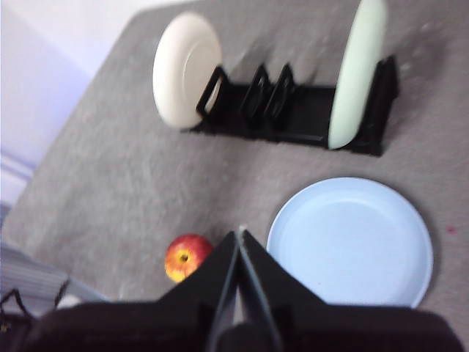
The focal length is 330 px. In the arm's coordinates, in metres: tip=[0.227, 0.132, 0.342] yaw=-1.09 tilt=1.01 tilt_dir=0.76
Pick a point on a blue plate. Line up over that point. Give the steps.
Blue plate: pixel (352, 240)
Going straight down, the gripper lands at: (351, 340)
Offset right in the image ≈ 0.023 m
Offset up in the image ≈ 0.118 m
Image right, in the arm's axes = (cos(yaw), sin(yaw)) = (cos(-1.09), sin(-1.09)) = (0.462, -0.887)
Image up, in the arm's axes = (-sin(yaw), cos(yaw)) = (0.887, 0.462)
Move = offset right · image right + offset up · image up = 0.023 · (0.462, -0.887) + 0.118 · (0.887, 0.462) = (0.115, 0.034) m
New position = tip + move = (0.227, 0.132) + (0.115, 0.034) = (0.342, 0.166) m
Length of the move = √(0.115² + 0.034²) = 0.120 m
Lined up already (within 0.02 m)? 0.120 ≥ 0.02, so no
